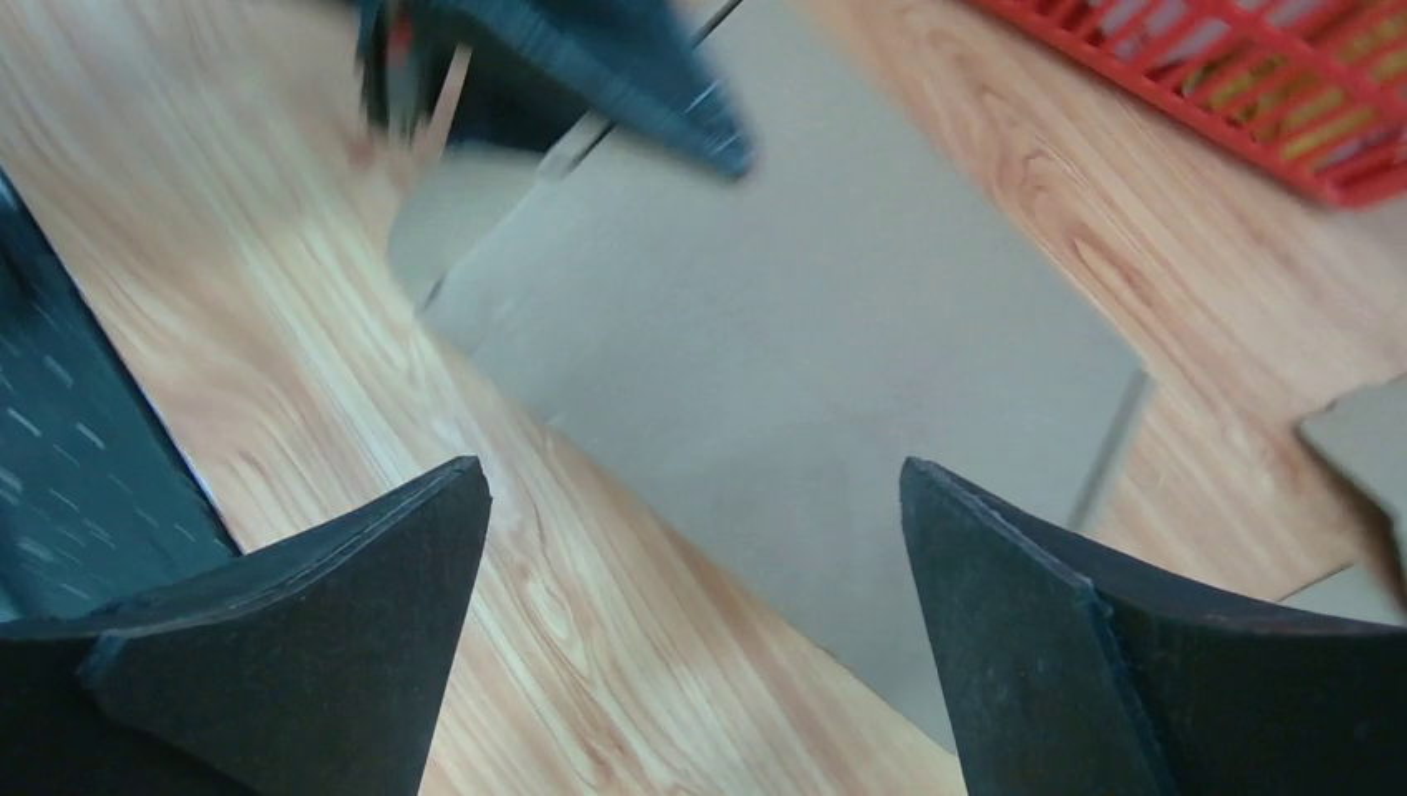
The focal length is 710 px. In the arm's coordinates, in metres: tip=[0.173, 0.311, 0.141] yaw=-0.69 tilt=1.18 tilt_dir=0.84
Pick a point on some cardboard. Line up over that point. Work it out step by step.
Cardboard: pixel (803, 324)
Spot straight below the gripper: (663, 495)
Error right in the picture ~ 0.035 m
Error up in the picture ~ 0.044 m
Picture right, in the arm's axes = (cos(yaw), sin(yaw)) = (cos(-0.69), sin(-0.69)) = (0.771, -0.637)
Picture up, in the arm's axes = (-sin(yaw), cos(yaw)) = (0.637, 0.771)
Move = error right * picture right + error up * picture up = 0.035 * (0.771, -0.637) + 0.044 * (0.637, 0.771) = (0.055, 0.012) m
New position = tip + move = (0.173, 0.311) + (0.055, 0.012) = (0.228, 0.323) m
Distance to move = sqrt(0.055**2 + 0.012**2) = 0.056 m
Already lined up (within 0.02 m)? 0.056 >= 0.02, so no
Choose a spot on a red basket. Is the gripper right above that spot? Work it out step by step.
Red basket: pixel (1276, 73)
Spot straight below the gripper: (663, 495)
Error right in the picture ~ 0.258 m
Error up in the picture ~ 0.191 m
Picture right, in the arm's axes = (cos(yaw), sin(yaw)) = (cos(-0.69), sin(-0.69)) = (0.771, -0.637)
Picture up, in the arm's axes = (-sin(yaw), cos(yaw)) = (0.637, 0.771)
Move = error right * picture right + error up * picture up = 0.258 * (0.771, -0.637) + 0.191 * (0.637, 0.771) = (0.321, -0.017) m
New position = tip + move = (0.173, 0.311) + (0.321, -0.017) = (0.494, 0.294) m
Distance to move = sqrt(0.321**2 + (-0.017)**2) = 0.321 m
Lined up (within 0.02 m)? 0.321 >= 0.02, so no
